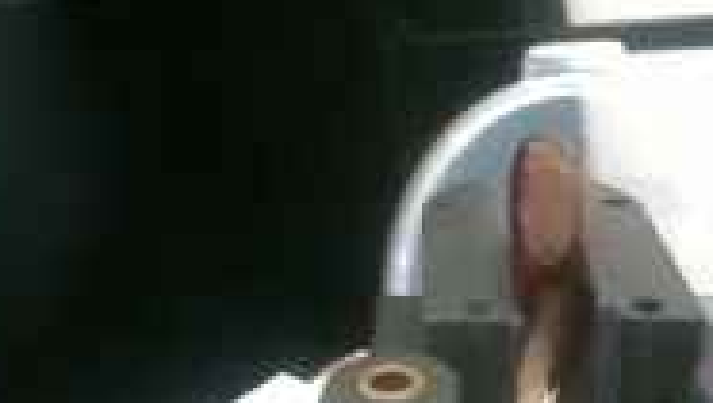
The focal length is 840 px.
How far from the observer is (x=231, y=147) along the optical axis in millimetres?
1464

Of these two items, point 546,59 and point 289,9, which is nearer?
point 546,59

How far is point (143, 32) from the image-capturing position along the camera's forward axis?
1.33 meters

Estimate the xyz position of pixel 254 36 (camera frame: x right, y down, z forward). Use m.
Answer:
(-0.170, -0.284, 1.465)

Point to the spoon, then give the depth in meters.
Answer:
(546, 220), 0.088 meters

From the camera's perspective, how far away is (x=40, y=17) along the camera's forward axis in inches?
48.32

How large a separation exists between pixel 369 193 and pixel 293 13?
378mm

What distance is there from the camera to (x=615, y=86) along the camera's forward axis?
0.28 metres

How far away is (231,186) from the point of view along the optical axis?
1.47 metres

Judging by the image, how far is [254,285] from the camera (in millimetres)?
1519

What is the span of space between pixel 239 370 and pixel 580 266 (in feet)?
4.85

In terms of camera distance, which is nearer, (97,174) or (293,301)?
(97,174)

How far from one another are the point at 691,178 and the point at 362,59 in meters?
1.35

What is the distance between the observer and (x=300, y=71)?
1541 mm

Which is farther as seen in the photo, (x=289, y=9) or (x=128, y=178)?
(x=289, y=9)

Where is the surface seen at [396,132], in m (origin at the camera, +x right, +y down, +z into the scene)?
(0.080, -0.130, 1.570)

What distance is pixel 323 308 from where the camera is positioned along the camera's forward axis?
5.355 ft

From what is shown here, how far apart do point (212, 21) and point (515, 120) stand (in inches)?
45.90
